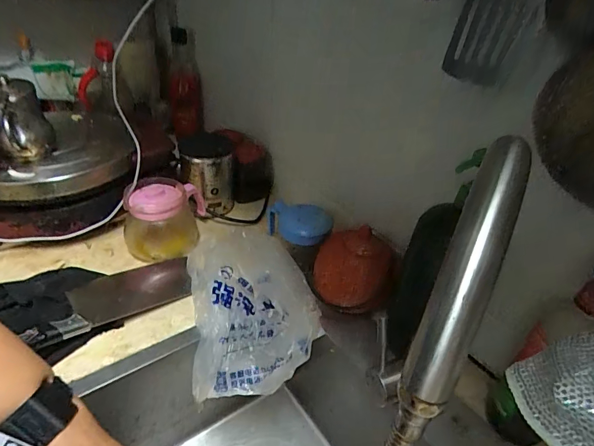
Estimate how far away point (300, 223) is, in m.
0.599
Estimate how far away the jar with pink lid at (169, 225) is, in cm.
66.2
